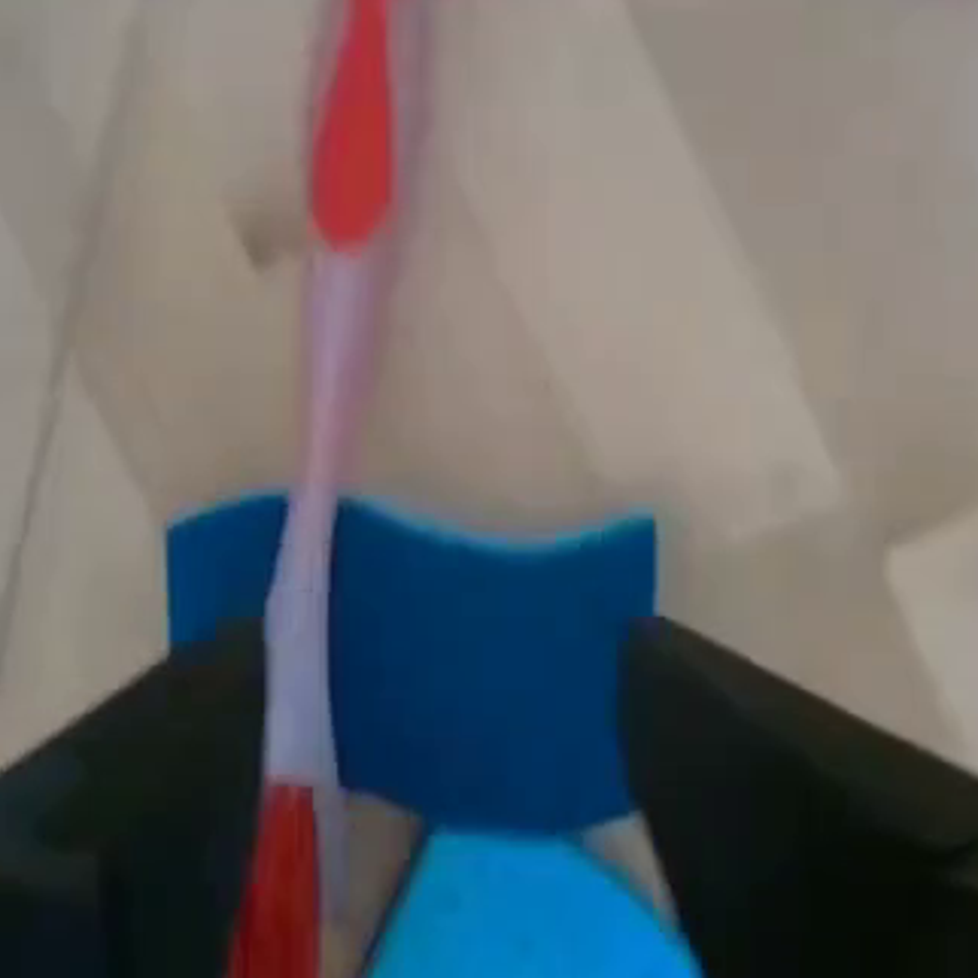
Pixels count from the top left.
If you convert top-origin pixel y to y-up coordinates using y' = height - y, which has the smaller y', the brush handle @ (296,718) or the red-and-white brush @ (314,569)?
The brush handle
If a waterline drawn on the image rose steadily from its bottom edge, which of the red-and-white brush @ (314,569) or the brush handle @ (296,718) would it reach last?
The red-and-white brush
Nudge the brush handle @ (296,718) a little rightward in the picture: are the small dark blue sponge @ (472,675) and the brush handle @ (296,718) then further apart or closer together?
Closer together
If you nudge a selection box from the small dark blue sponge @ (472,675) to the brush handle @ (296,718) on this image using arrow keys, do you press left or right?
Left
